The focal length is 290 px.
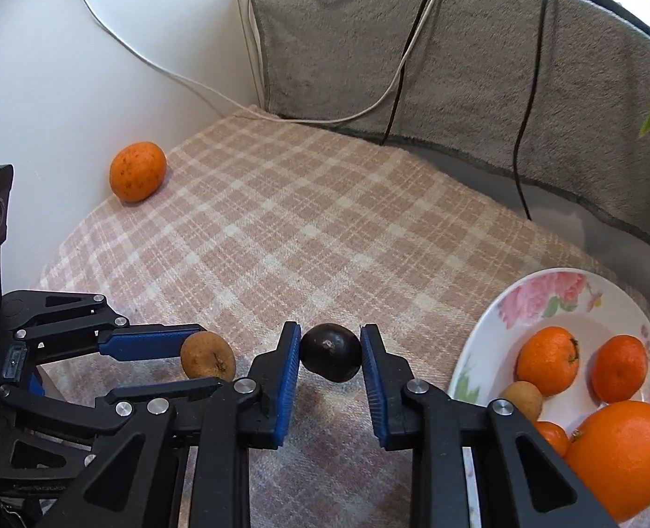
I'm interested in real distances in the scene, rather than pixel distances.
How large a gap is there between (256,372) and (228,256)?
0.128 metres

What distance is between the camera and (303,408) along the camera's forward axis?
0.135 metres

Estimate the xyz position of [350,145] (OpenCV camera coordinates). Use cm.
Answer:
(2.6, -11.9, 27.1)

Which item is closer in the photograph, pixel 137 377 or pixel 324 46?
pixel 137 377

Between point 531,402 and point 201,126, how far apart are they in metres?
0.440

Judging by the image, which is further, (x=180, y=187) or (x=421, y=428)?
(x=180, y=187)

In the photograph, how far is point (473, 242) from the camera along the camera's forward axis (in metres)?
0.189

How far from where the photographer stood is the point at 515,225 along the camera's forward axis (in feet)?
0.639

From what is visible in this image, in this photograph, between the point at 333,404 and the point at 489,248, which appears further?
the point at 489,248

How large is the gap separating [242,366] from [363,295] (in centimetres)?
8.4

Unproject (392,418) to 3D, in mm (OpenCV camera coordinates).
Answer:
(19, 43, 71)

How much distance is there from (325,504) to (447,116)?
0.964 ft

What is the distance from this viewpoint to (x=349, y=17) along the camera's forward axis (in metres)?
0.198

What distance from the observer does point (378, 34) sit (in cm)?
19.7

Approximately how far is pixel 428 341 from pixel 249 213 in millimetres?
168

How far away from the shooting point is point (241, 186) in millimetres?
252

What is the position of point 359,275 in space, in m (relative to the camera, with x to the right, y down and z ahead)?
(0.022, 0.008, 0.182)

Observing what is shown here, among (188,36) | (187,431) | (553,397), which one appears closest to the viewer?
(187,431)

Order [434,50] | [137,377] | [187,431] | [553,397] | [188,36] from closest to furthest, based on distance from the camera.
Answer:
1. [187,431]
2. [553,397]
3. [137,377]
4. [434,50]
5. [188,36]

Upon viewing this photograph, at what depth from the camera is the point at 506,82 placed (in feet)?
0.510

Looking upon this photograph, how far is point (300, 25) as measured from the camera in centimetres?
23.8

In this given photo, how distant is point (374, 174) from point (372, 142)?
0.214 ft

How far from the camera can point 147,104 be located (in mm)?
262
